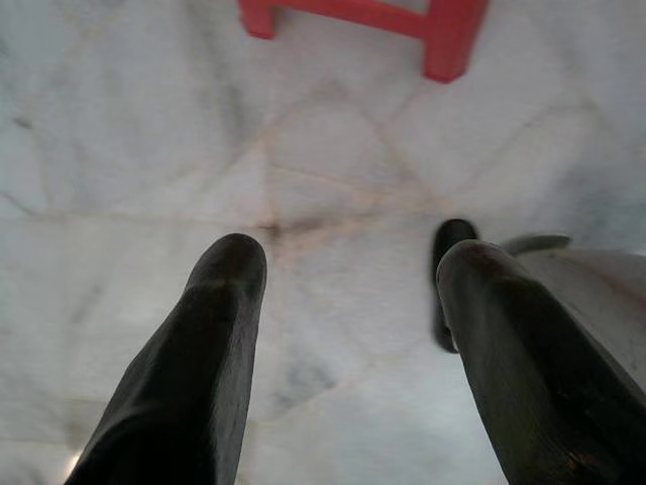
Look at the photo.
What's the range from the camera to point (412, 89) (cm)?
60.6 centimetres

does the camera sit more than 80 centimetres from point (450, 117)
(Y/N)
N

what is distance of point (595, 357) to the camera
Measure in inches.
2.4 inches

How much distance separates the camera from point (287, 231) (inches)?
25.3 inches

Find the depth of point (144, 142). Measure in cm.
66.1 centimetres

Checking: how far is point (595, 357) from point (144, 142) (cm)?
70.8 centimetres

